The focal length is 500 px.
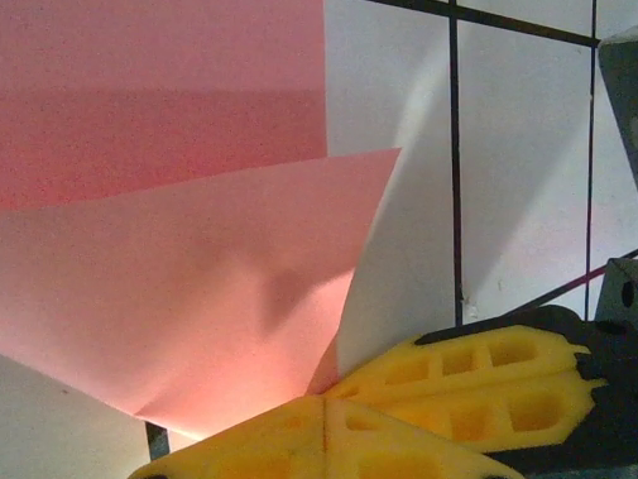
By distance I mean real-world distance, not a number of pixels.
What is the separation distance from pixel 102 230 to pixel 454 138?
0.108 m

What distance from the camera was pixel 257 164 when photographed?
0.345ft

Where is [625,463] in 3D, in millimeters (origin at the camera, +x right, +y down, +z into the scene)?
(47, 34, 76)

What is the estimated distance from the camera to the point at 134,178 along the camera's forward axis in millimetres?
89

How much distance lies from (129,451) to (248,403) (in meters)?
0.025

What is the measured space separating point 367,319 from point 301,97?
0.059 meters

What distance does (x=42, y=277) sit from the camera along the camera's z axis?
0.072 metres

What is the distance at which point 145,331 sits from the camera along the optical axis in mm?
85

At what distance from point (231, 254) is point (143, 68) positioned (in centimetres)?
3.7

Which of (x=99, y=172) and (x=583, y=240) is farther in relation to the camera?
(x=583, y=240)

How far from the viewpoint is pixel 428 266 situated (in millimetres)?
147

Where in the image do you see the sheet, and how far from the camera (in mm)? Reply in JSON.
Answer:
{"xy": [162, 290], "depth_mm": 85}

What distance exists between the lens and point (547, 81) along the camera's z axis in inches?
7.28

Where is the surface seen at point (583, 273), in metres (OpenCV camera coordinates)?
(0.117, 0.015, 0.221)

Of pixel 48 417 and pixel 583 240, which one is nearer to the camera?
pixel 48 417

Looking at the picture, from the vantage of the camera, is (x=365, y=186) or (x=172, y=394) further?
(x=365, y=186)

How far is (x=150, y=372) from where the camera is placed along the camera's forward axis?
0.286 feet

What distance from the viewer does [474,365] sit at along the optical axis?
11.5cm
